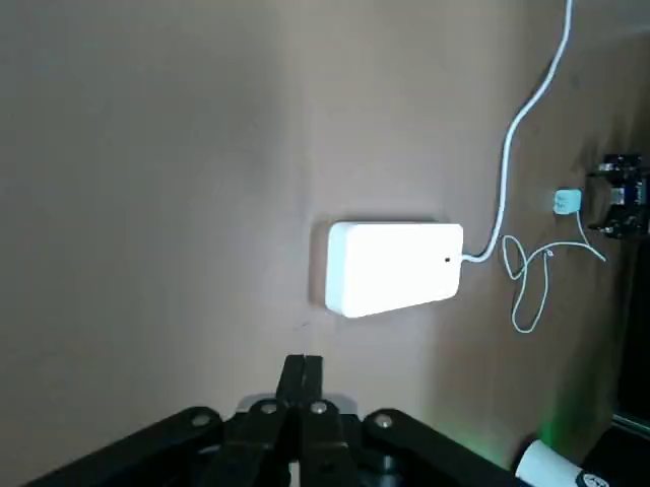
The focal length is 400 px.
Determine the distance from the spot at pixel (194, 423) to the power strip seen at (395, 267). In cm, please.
30.7 cm
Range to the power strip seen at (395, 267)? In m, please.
0.390 m
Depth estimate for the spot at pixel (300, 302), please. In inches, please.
14.0 in
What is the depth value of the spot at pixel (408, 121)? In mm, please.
417 mm
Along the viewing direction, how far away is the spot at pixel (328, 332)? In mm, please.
382 mm
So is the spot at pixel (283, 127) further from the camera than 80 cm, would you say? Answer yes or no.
no
